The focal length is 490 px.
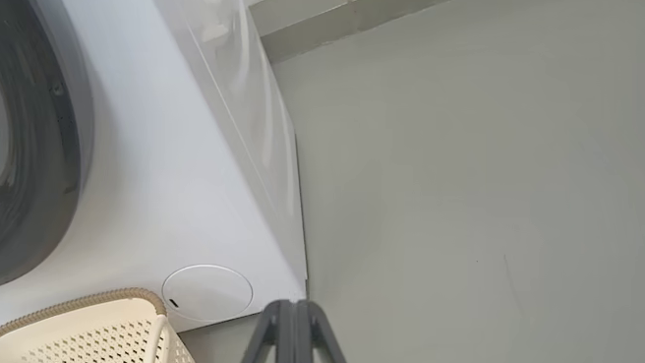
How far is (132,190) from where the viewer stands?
43.3cm

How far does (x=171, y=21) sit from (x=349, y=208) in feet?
1.234

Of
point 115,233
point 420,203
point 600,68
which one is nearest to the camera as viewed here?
point 115,233

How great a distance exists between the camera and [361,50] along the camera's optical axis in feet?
3.345

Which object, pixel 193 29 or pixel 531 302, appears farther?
pixel 531 302

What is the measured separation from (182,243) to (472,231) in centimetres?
33.1

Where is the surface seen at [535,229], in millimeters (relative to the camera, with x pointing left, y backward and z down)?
(-234, -549, 54)

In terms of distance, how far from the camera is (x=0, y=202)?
37.7 centimetres

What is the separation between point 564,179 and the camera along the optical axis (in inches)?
23.37

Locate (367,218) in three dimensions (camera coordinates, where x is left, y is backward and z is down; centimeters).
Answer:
(-5.9, -64.7, 5.1)

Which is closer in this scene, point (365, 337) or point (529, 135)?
point (365, 337)

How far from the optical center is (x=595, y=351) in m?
0.425

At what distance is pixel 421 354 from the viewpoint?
0.472 meters

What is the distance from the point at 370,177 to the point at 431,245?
16.5cm

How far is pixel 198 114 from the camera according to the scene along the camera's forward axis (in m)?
0.394

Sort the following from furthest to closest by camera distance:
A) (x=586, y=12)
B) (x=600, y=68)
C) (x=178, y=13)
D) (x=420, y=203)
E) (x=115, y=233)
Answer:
(x=586, y=12), (x=600, y=68), (x=420, y=203), (x=115, y=233), (x=178, y=13)

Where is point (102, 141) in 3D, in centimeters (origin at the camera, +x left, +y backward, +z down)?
(18.7, -40.0, -3.5)

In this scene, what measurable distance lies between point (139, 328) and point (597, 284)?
18.84 inches

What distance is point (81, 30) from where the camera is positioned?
0.346 meters

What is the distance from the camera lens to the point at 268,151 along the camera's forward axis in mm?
564

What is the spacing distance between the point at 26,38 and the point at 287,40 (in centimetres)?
77.2

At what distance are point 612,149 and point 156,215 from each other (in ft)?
1.743
